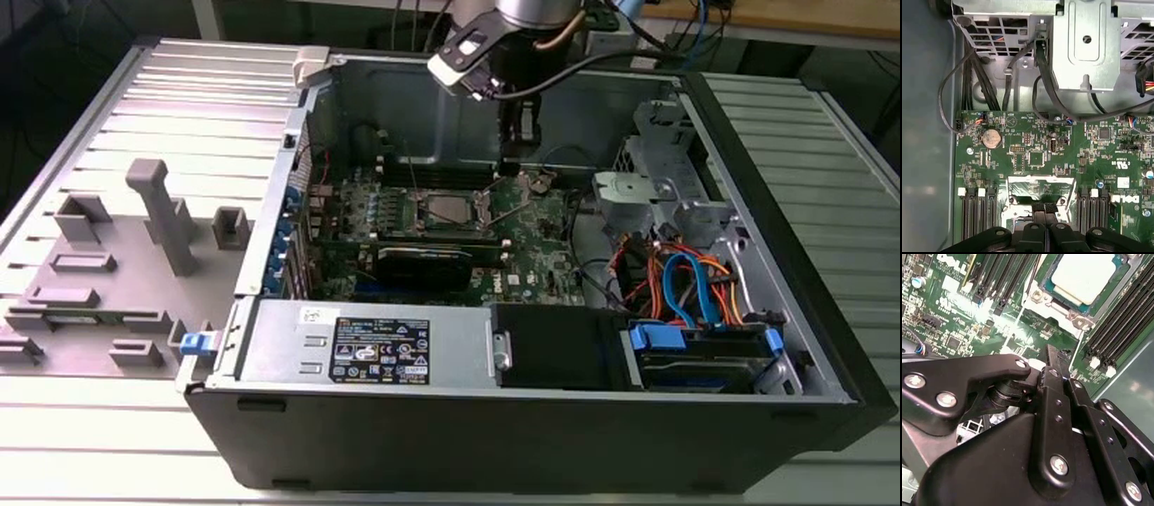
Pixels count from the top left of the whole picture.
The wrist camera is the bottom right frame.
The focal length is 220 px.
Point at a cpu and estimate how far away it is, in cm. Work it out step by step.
Location: (1084, 270)
Edges: (1062, 257), (1105, 285)
Size in the image = √((1105 - 1062)² + (285 - 257)²) = 51 px
Real size ≈ 4.3 cm
Distance from the camera = focal length × real size / size in the image = 220 × 4.3 / 51 = 18.5 cm
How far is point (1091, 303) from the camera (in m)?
0.197
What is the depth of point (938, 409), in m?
0.064
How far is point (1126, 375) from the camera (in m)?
0.223
